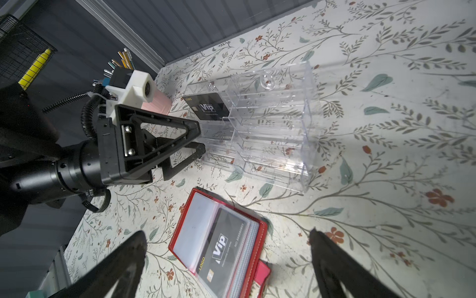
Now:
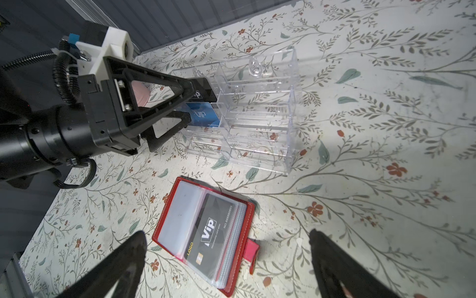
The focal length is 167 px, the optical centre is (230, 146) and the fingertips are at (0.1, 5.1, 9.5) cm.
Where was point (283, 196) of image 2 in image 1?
[299, 217]
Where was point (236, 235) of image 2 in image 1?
[247, 255]
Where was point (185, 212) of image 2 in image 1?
[199, 225]
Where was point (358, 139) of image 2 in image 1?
[388, 157]
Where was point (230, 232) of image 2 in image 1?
[241, 252]
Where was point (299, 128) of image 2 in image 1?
[318, 141]
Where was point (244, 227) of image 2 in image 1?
[255, 248]
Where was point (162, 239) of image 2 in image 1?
[177, 250]
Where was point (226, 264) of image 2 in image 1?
[236, 285]
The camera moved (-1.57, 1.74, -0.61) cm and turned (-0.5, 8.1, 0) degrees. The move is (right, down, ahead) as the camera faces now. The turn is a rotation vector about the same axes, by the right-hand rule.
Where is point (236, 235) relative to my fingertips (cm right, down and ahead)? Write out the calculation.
In image 1: (247, 255)
Lens distortion: small
Without the rotation = (247, 255) rotated by (0.5, -8.1, 0) degrees = (223, 252)
Disparity in y = 252 - 235 = 17 px
Pixels from centre = 252 - 146 = 106 px
Depth = (focal length × move down - pixels from centre × move ahead) / disparity = (167 × 1.74 - 106 × (-0.61)) / 17 = (290.58 - (-64.66)) / 17 = 355.24 / 17 = 20.9 cm
Right of the camera ≈ 0.7 cm
Down from the camera ≈ 10.4 cm
Offset = (right, down, depth) - fingertips = (0.7, 10.4, 20.9) - (0.1, 5.1, 9.5) = (0.6, 5.3, 11.4) cm
If I closed now, would that point be between the fingertips? no
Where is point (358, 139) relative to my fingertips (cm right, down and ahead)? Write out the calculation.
In image 1: (388, 157)
Lens distortion: small, but non-square pixels can throw off triangulation
Depth ≈ 20.3 cm
Right of the camera = (x - centre x) × depth / focal length = (358 - 230) × 20.3 / 167 = 15.6 cm
Down from the camera = (y - centre y) × depth / focal length = (139 - 146) × 20.3 / 167 = -0.9 cm
Offset = (right, down, depth) - fingertips = (15.6, -0.9, 20.3) - (0.1, 5.1, 9.5) = (15.5, -6.0, 10.8) cm
If I closed now, would that point be between the fingertips? no
